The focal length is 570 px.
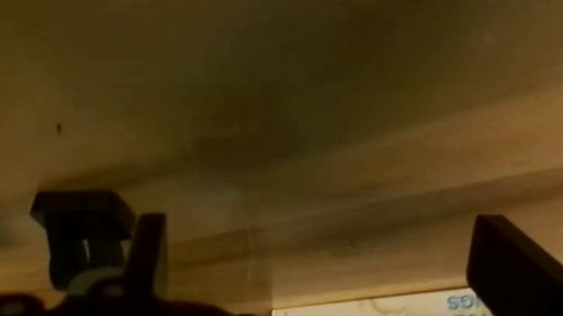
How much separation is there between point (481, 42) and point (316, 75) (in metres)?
0.045

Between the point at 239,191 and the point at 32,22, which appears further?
the point at 239,191

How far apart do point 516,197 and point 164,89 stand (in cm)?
13.7

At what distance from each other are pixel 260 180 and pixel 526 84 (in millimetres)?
97

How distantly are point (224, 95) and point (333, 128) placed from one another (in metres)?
0.039

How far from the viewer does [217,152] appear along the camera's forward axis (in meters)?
0.206

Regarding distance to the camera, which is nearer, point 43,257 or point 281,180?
point 281,180

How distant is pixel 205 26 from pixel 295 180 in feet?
0.278

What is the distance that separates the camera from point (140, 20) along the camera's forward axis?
0.152 m

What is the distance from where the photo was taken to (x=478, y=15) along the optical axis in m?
0.149

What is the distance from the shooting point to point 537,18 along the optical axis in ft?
0.493

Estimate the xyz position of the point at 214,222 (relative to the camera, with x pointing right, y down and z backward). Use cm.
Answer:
(-3.0, 2.9, -25.4)

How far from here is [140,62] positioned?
166 millimetres

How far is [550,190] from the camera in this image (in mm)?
220

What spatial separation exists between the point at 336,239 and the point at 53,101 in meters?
0.140

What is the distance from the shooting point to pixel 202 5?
14.7 centimetres

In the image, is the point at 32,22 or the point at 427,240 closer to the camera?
the point at 32,22

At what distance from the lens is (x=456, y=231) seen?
0.823 feet

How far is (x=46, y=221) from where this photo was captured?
234mm

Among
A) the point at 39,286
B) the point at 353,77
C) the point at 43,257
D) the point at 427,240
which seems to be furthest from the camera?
the point at 39,286

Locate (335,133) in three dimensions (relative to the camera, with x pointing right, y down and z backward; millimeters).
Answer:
(18, -8, -193)

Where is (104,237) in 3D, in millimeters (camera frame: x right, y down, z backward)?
(-76, 34, -237)

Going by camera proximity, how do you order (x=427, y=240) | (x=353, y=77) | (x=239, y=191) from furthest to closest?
(x=427, y=240) > (x=239, y=191) > (x=353, y=77)
